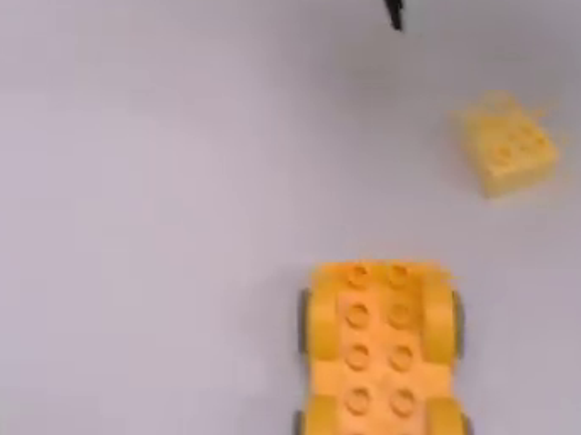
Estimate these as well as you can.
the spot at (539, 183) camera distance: 30.5 cm.
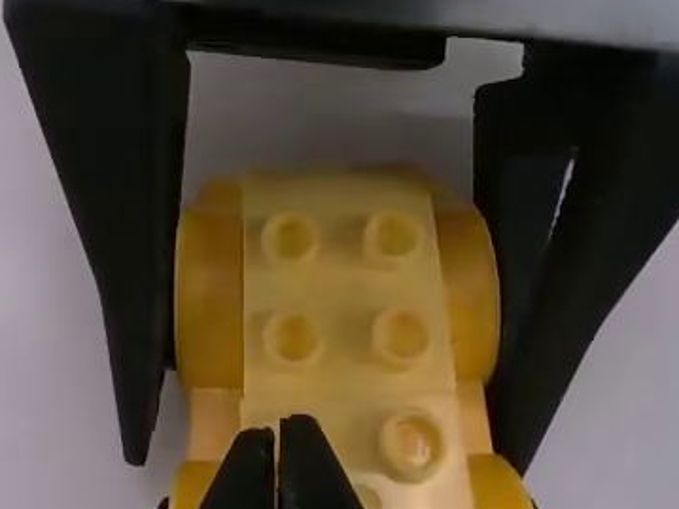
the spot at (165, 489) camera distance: 13.9 cm.
